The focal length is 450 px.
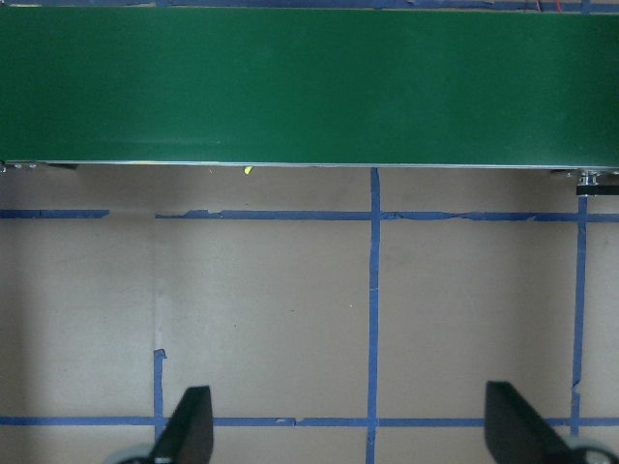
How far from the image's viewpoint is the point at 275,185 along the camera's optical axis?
20.04 inches

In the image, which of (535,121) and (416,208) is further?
(416,208)

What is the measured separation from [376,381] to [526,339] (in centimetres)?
18.0

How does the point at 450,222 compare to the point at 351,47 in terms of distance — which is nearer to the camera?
the point at 351,47

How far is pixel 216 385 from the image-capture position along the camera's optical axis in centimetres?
51.8

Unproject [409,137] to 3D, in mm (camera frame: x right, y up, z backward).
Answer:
(93, 91, -435)

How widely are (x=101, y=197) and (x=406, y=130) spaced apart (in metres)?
0.345

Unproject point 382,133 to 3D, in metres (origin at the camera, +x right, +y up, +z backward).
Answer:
(0.067, 0.095, -0.434)

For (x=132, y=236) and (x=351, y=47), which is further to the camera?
(x=132, y=236)

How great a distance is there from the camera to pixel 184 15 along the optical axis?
1.406 ft

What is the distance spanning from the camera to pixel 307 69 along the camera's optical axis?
0.432m

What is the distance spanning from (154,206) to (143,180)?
0.032 m

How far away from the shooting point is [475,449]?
1.713 ft

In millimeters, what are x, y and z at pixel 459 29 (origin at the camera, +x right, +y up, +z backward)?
(142, 196, -432)

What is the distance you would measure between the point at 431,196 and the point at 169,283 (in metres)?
0.316

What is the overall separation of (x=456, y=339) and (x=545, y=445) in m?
0.429

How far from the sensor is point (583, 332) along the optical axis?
20.39 inches

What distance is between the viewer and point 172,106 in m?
0.431

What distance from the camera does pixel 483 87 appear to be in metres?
0.435

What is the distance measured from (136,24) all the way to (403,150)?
0.284m

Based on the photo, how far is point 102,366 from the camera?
516 millimetres
